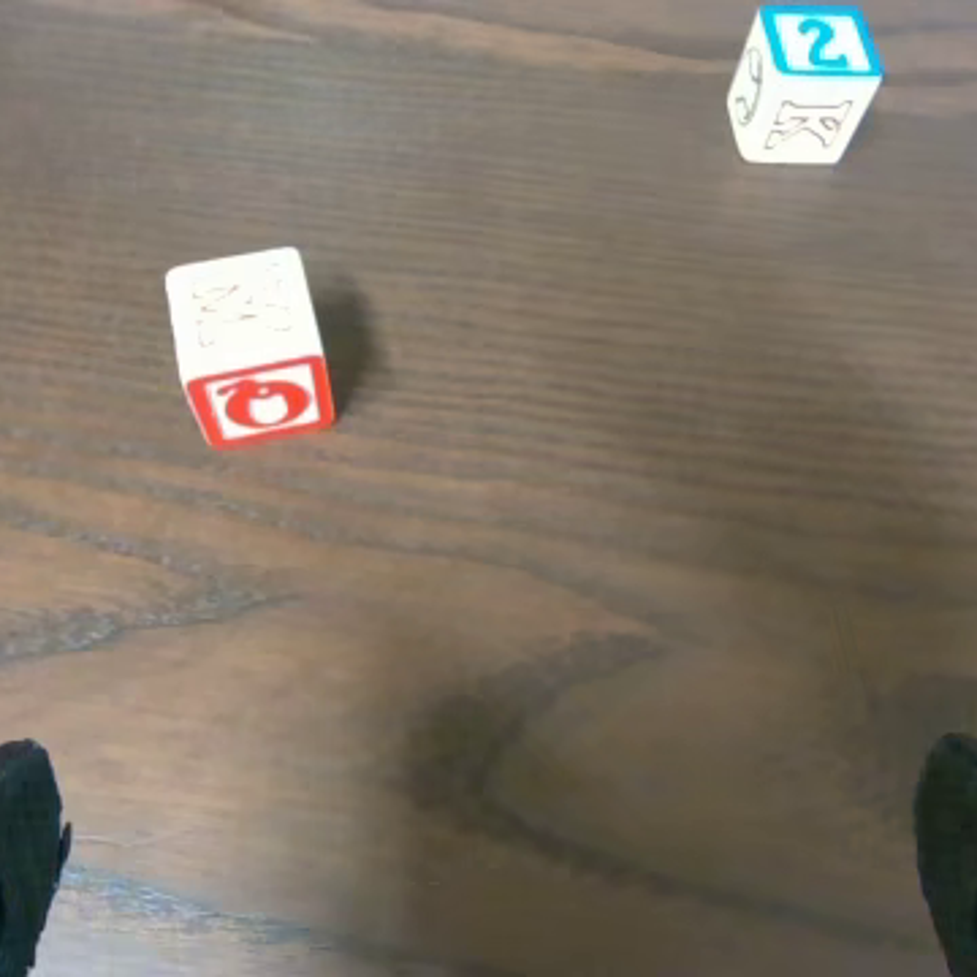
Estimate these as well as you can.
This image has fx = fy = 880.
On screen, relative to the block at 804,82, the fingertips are lower.
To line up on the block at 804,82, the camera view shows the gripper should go up.
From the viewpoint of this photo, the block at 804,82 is 23.2 centimetres away.
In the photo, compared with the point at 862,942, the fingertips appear higher.
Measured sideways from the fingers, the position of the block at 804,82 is 8.6 centimetres right.
